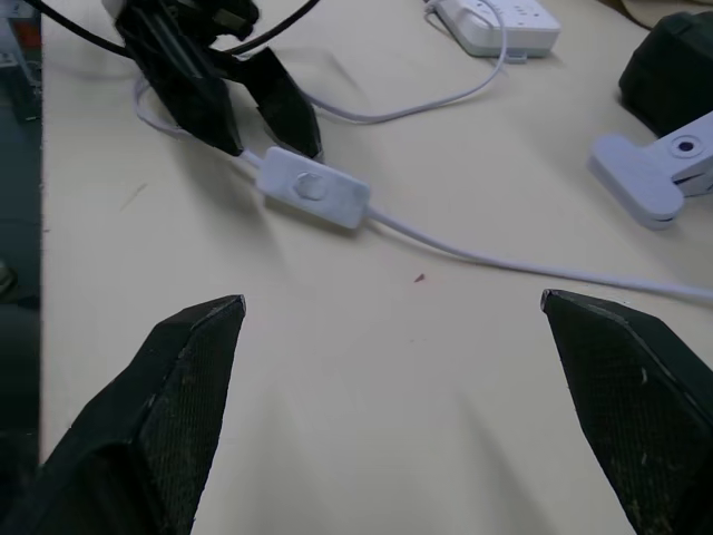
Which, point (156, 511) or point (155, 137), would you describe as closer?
point (156, 511)

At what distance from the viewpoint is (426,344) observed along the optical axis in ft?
0.645

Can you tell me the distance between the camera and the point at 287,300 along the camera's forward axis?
20.0cm

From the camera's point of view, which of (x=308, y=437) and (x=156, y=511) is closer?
(x=156, y=511)

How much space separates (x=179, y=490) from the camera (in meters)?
0.066

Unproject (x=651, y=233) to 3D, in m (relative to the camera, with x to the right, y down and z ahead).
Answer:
(0.183, -0.021, 0.265)

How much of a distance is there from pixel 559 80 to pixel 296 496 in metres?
0.382

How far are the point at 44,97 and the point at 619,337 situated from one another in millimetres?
315

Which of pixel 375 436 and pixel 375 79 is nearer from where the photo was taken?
pixel 375 436

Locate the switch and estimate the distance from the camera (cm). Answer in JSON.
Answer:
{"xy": [314, 190], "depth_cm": 22.1}

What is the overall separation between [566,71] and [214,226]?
1.126ft

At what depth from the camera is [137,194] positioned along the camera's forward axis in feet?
0.730

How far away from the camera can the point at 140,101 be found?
0.871 ft

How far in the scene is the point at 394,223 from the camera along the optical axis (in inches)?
9.14

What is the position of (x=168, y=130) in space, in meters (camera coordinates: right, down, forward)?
(-0.106, -0.079, 0.255)

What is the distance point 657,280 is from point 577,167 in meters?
0.096

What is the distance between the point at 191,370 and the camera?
7.1 cm

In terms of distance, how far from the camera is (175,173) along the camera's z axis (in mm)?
236
